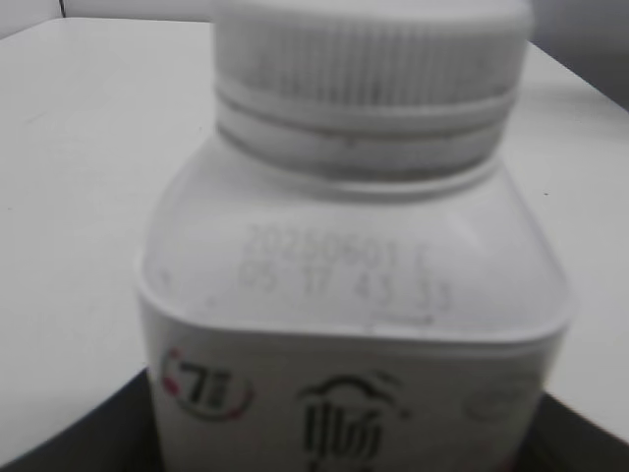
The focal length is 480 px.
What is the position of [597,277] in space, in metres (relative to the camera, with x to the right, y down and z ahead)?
(0.123, 0.025, 0.212)

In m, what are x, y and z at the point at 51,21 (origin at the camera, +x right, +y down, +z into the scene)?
(-0.320, -0.241, 0.593)

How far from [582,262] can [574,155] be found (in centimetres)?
12.9

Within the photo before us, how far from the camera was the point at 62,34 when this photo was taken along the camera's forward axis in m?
0.532

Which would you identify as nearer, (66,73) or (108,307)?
(108,307)

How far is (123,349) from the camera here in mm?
164

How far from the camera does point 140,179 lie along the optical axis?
263mm

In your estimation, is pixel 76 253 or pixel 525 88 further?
pixel 525 88

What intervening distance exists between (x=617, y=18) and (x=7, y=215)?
65.7 centimetres

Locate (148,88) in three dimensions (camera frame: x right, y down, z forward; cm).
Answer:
(-13.4, -10.6, 39.4)

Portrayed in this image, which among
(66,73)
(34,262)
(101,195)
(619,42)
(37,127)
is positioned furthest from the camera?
(619,42)

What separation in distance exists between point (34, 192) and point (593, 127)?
14.75 inches

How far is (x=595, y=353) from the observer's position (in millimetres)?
175

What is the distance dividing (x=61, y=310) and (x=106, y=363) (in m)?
0.035

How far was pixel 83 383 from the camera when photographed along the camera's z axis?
15.1 cm

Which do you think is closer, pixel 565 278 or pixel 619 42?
pixel 565 278

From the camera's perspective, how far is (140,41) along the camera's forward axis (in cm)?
51.7

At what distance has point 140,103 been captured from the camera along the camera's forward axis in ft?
1.189

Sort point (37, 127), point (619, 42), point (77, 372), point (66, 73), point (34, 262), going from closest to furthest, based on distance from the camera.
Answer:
1. point (77, 372)
2. point (34, 262)
3. point (37, 127)
4. point (66, 73)
5. point (619, 42)

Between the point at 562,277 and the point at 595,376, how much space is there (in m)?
0.052

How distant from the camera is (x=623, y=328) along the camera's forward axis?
0.610 feet

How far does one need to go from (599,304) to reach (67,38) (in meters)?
0.547

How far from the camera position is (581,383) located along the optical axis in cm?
16.3
